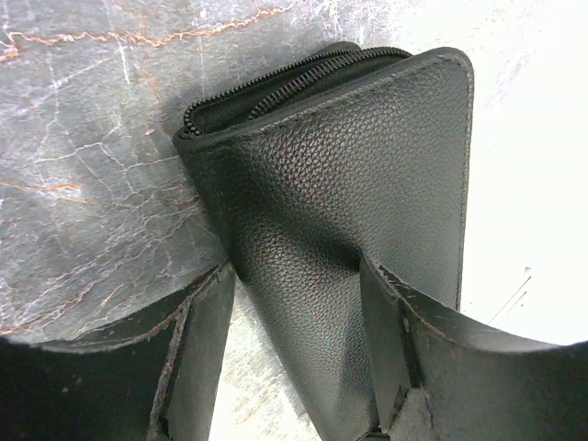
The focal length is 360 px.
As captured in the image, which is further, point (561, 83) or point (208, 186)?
point (561, 83)

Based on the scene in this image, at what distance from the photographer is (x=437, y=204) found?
0.161 metres

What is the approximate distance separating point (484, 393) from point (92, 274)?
0.112 meters

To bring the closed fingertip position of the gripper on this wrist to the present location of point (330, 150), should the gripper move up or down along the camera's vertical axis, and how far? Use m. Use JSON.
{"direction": "up", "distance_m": 0.043}

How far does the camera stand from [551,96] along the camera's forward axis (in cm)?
39.7

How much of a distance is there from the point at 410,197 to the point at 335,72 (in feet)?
0.194

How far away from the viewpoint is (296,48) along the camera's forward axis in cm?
14.3

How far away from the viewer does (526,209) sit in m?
0.466

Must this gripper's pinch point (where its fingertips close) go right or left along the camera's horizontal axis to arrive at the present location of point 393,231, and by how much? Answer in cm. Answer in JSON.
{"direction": "right", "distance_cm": 4.2}

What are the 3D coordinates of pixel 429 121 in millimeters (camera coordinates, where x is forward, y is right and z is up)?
(138, 50, 39)

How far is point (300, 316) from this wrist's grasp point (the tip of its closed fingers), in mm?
22

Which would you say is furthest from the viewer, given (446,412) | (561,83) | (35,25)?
(561,83)

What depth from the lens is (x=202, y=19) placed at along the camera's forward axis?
11.4cm

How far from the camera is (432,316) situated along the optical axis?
3.42 inches

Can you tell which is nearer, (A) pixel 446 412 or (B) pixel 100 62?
(A) pixel 446 412

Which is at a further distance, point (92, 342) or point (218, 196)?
point (218, 196)

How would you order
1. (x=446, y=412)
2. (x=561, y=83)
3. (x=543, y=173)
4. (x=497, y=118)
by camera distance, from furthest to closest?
(x=543, y=173)
(x=561, y=83)
(x=497, y=118)
(x=446, y=412)

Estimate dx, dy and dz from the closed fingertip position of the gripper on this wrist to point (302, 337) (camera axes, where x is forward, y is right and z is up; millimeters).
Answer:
(12, 3, -33)

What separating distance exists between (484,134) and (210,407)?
29.1 cm

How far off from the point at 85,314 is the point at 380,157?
4.55 inches

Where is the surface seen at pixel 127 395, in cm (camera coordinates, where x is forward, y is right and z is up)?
(6.0, -2.9, -2.9)

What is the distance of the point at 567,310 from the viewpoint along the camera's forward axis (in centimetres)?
61.5

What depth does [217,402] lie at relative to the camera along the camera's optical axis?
17.2cm

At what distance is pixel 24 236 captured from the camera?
0.324 feet

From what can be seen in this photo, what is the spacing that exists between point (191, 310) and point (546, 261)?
0.660 meters

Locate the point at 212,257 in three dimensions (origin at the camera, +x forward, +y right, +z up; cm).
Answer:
(14.5, -3.5, -1.4)

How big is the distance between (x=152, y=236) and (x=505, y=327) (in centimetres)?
64.6
